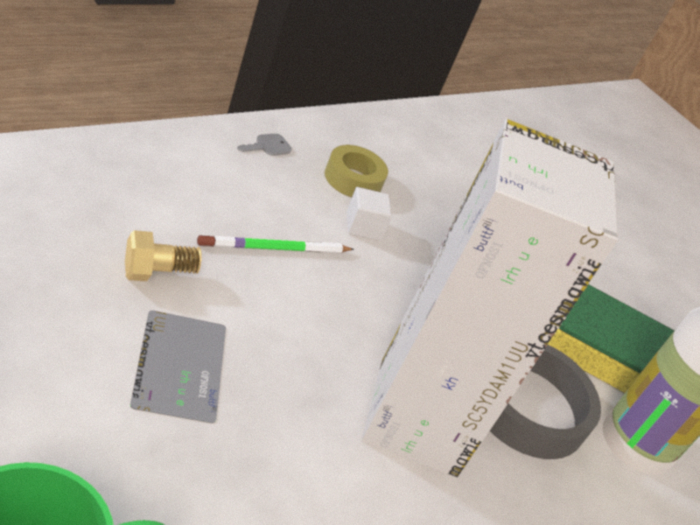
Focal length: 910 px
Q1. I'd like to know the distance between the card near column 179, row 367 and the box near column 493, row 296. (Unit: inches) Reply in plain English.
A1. About 8.5 inches apart.

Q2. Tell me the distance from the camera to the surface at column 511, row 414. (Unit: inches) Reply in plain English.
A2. Roughly 24.7 inches from the viewpoint.

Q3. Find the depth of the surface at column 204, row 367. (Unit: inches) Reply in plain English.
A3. Roughly 23.7 inches.

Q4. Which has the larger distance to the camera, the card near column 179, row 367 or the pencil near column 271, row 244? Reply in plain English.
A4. That's the pencil.

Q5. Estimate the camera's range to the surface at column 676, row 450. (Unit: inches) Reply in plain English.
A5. 25.4 inches.

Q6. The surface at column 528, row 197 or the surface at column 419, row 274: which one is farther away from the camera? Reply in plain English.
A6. The surface at column 419, row 274 is further.

